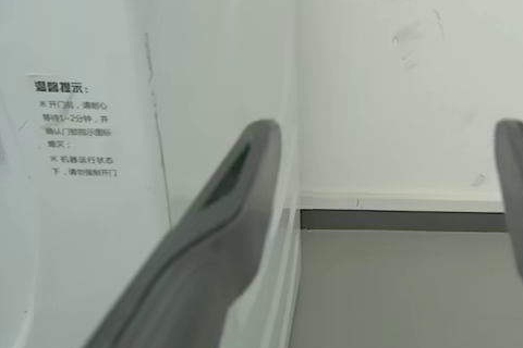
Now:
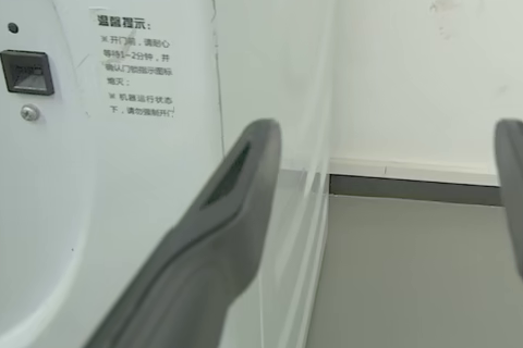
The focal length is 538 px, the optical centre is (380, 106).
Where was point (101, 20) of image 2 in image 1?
[39, 85]
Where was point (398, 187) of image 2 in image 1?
[371, 218]
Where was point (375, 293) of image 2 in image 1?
[351, 328]
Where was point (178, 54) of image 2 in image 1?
[116, 116]
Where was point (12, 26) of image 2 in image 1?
out of view
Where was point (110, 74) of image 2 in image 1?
[50, 137]
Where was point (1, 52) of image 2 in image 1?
out of view
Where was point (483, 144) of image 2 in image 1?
[452, 170]
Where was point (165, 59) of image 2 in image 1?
[103, 120]
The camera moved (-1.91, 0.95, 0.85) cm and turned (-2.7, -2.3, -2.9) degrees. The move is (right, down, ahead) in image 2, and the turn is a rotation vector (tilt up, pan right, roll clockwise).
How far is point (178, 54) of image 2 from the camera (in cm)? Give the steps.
In image 1: (116, 116)
Lens distortion: small
Without the rotation = (116, 116) rotated by (2.7, 2.3, 2.9) degrees = (143, 78)
Disparity in x = 143 - 178 = -35 px
Pixels from centre = 143 - 380 = -237 px
Depth = (focal length * move right - pixels from centre * move ahead) / disparity = (538 * (-1.91) - (-237) * 0.85) / (-35) = (-1027.58 - (-201.45)) / (-35) = -826.13 / (-35) = 23.6 cm
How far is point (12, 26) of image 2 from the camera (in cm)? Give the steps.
In image 1: out of view, so can't triangulate
Depth by eye ~ 25.0 cm
